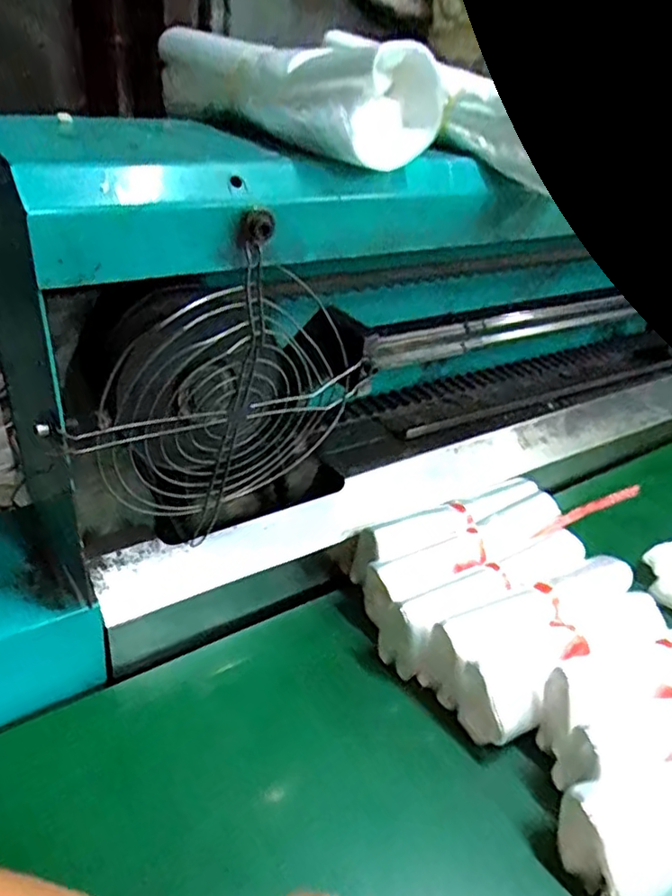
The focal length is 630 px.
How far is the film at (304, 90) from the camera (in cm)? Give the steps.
Edge pixels: (160, 73), (445, 111)
True span ≈ 16.6 cm
Span in pixels = √((445 − 160)² + (111 − 73)²) = 288 px
Distance = focal length × true span ÷ span in pixels = 630 × 16.6 ÷ 288 = 36.3 cm
